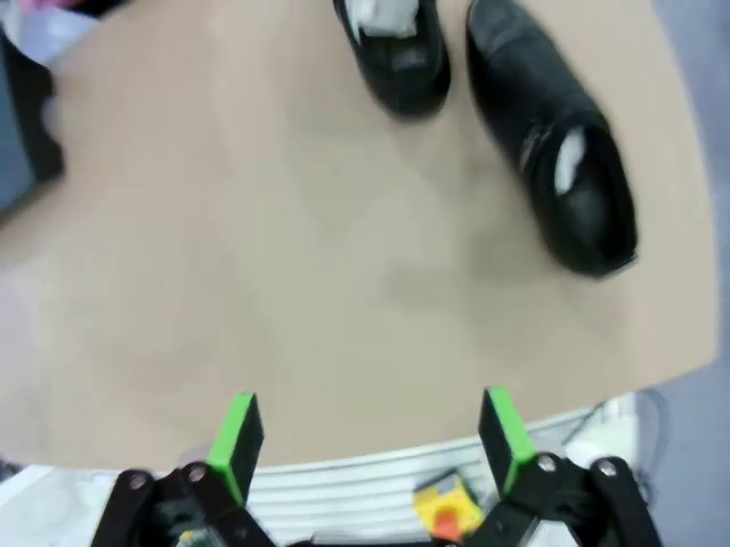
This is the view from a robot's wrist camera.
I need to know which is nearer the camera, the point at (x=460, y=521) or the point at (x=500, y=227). The point at (x=500, y=227).
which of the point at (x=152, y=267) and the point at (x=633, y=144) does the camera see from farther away The point at (x=152, y=267).
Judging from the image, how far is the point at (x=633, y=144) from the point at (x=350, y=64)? Around 29.1 cm.
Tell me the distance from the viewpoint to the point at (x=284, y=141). Around 38.0 cm.
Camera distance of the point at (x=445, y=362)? Around 39.5 cm.
